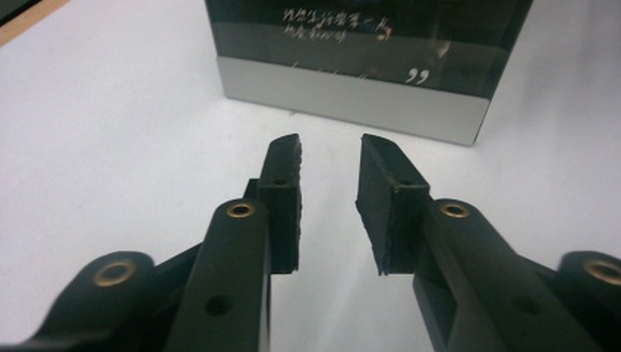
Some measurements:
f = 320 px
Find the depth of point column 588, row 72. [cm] 19.1 cm
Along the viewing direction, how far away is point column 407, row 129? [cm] 18.2 cm
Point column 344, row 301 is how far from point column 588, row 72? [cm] 20.0 cm
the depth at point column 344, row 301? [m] 0.138 m
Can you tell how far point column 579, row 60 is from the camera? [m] 0.197 m
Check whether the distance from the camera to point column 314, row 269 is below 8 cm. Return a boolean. false
